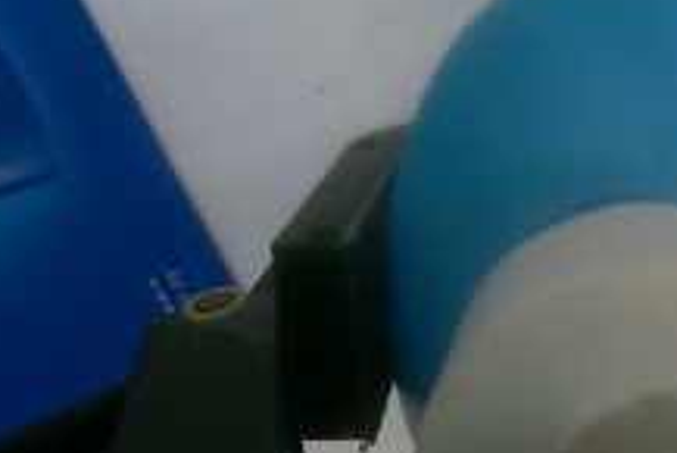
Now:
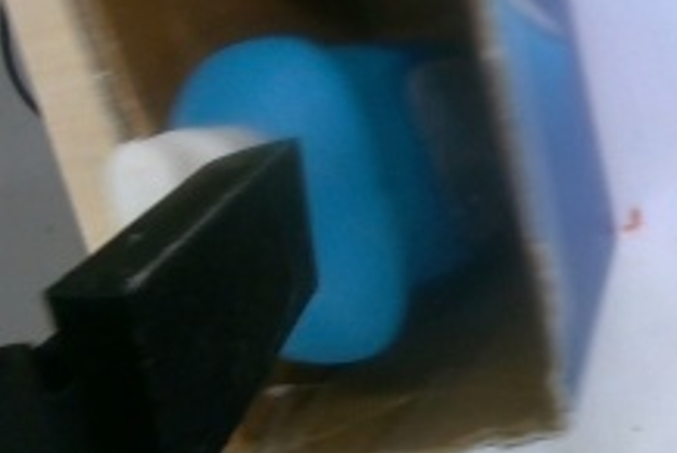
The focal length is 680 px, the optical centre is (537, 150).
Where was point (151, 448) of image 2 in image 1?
on the gripper
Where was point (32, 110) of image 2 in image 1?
out of view
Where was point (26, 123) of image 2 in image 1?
out of view
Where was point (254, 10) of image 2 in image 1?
out of view
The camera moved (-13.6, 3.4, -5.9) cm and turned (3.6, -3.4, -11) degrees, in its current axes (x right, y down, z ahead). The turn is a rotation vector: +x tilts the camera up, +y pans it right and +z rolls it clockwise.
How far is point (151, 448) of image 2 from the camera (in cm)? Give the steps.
Same point in image 1: it moves with the camera, so can't triangulate
Depth by eye ≈ 6.6 cm
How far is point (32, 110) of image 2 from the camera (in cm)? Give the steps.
Same point in image 1: out of view, so can't triangulate
Depth by eye ≈ 109.3 cm
